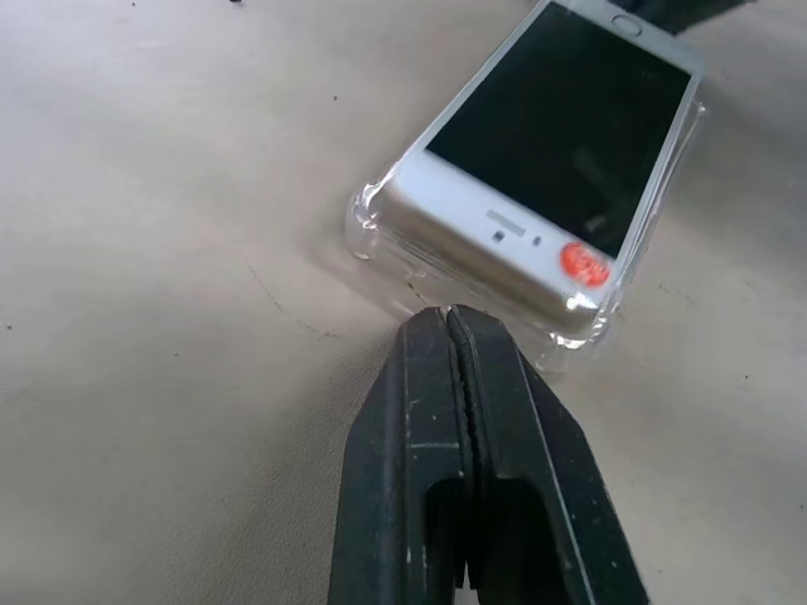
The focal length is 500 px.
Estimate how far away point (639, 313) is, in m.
0.117
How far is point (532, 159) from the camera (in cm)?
12.1
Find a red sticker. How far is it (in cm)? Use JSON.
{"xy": [581, 265], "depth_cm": 10.8}
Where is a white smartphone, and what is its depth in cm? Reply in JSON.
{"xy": [531, 183], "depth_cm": 11.8}
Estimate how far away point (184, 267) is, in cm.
10.3
